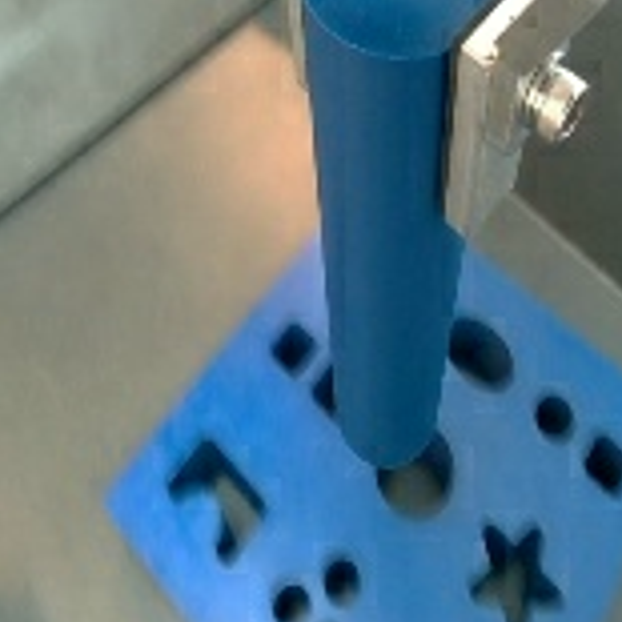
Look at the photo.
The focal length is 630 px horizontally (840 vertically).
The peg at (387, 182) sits 131 mm from the camera.
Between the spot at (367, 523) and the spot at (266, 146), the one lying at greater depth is the spot at (266, 146).
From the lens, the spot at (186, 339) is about 445 mm away.
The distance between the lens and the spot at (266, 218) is 481 mm.
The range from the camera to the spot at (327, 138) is 132 mm.
